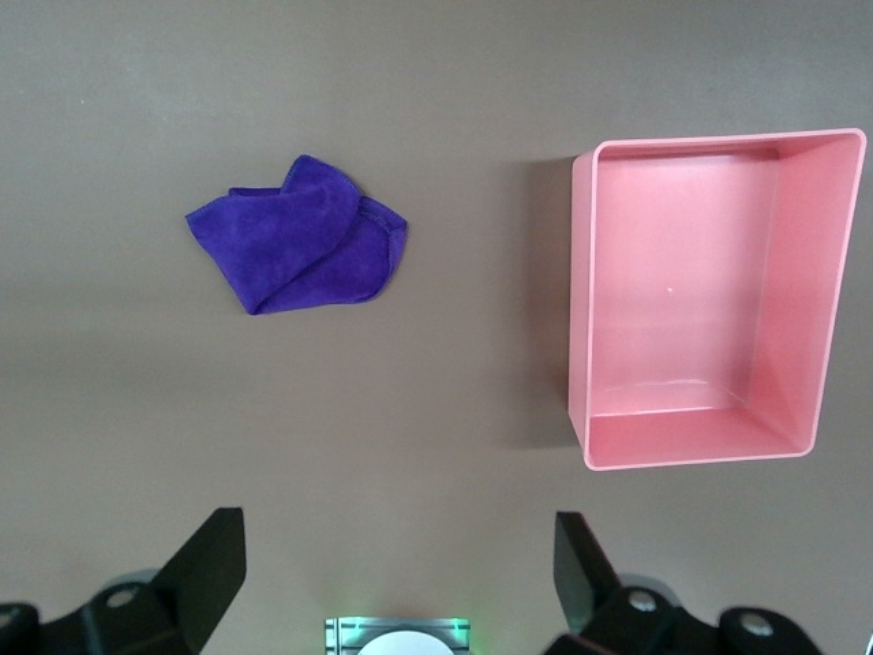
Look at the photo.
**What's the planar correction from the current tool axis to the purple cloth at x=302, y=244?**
It's 124 millimetres left and 102 millimetres up.

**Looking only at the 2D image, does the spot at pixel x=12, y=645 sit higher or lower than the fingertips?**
In the 2D image, the spot at pixel x=12, y=645 appears lower than the fingertips.

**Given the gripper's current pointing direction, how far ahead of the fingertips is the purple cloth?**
Roughly 383 millimetres ahead of the tips.

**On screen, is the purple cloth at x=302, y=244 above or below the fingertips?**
In the picture, the purple cloth at x=302, y=244 is above the fingertips.

